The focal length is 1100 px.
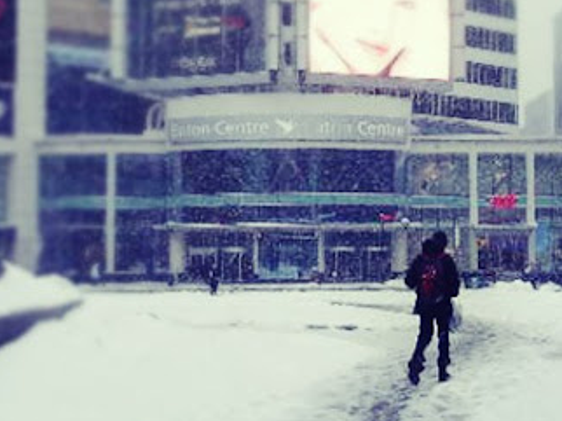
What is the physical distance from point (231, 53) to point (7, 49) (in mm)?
12726

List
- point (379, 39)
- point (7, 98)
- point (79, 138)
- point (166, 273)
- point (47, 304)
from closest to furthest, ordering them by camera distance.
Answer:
point (47, 304) → point (166, 273) → point (79, 138) → point (379, 39) → point (7, 98)

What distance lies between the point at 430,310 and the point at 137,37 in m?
52.8

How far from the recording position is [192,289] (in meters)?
19.2

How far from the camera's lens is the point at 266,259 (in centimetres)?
3373

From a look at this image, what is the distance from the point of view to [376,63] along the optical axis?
88.9 feet

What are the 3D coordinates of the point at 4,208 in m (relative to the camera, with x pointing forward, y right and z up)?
(24.82, -6.20, 0.04)

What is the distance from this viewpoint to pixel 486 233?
12.5 metres

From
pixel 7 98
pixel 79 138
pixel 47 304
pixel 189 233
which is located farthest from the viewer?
pixel 7 98

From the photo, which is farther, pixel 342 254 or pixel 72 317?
pixel 342 254

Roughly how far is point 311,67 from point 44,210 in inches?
694

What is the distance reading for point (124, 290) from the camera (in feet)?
49.6

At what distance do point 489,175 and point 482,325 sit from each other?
5364 mm

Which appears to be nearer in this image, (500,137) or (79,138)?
(500,137)

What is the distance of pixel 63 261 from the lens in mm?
13904

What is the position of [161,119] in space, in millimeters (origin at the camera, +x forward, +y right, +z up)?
(42567, -4623, 3511)

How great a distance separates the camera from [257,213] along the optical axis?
1485 inches

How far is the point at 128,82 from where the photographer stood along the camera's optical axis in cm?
5393

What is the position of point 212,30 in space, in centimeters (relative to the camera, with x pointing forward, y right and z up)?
(5717, -360, 938)

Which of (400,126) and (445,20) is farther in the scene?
(400,126)

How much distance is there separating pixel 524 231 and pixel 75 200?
7220 millimetres

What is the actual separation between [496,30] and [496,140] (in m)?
1.57

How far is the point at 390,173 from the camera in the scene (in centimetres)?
3000
